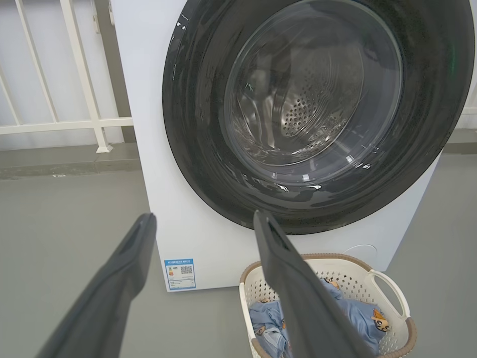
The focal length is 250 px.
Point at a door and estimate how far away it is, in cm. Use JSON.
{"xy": [439, 100], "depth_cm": 36.9}
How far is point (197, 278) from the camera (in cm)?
57.9
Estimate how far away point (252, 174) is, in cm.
45.5
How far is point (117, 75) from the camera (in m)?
1.11
